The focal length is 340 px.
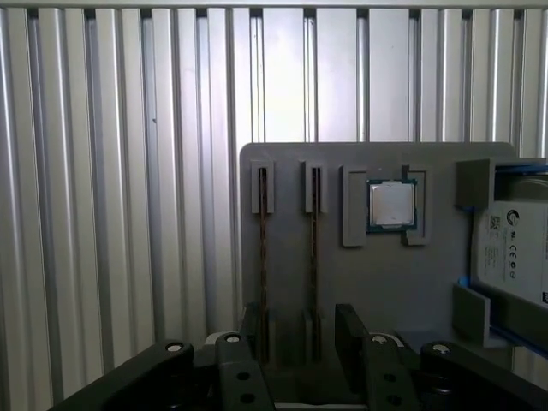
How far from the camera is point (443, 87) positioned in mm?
252

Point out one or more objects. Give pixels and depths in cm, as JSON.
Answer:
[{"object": "grey fixture plate", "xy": [376, 283], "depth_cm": 25.4}, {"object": "hard drive", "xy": [513, 247], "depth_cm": 20.9}, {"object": "small square silver chip", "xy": [392, 205], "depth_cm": 24.0}]

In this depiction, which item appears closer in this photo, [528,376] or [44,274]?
[44,274]

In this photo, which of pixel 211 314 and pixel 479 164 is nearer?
pixel 479 164

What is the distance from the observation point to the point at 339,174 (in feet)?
0.803

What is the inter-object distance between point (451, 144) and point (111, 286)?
27.6 centimetres

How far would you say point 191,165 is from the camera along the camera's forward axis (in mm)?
250

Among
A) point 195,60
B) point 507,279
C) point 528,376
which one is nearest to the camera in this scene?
point 507,279

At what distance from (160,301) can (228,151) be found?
124 millimetres

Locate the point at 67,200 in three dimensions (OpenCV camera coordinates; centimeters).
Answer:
(-15.3, -0.6, 24.8)

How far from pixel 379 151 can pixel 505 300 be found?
12.9 cm

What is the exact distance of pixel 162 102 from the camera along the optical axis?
0.246m

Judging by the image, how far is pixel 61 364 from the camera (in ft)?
0.844

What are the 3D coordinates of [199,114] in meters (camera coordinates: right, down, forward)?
(-0.055, -0.070, 0.248)

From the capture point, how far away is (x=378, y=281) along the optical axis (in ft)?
0.833

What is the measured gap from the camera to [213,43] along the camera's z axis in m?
0.245

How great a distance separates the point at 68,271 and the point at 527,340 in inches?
12.28

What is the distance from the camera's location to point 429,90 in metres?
0.252
